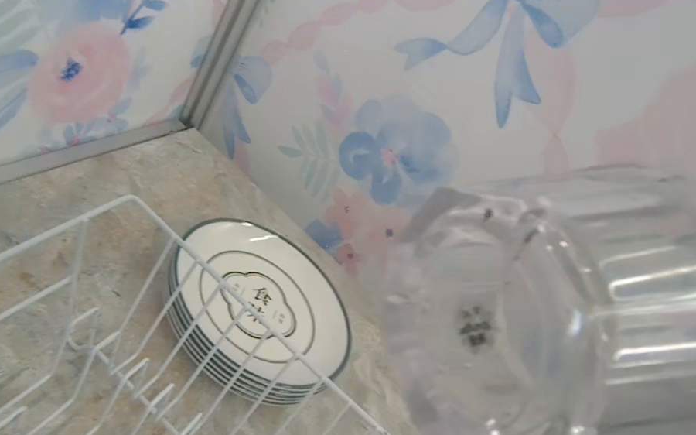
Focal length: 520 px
i need the depth for point x=595, y=80
Report lengths in m. Number only.
0.611
i need the depth for point x=491, y=194
Report lengths in m. Number only.
0.128
i need the depth for point x=179, y=333
Report lengths in m. Number only.
0.442
i need the depth for point x=39, y=91
Report lengths in m. Number only.
0.495
i need the depth for point x=659, y=74
Report lengths in m. Number only.
0.591
i need the depth for point x=361, y=276
Report lengths in m. Number only.
0.780
Range to point x=130, y=169 (m)? Number only.
0.593
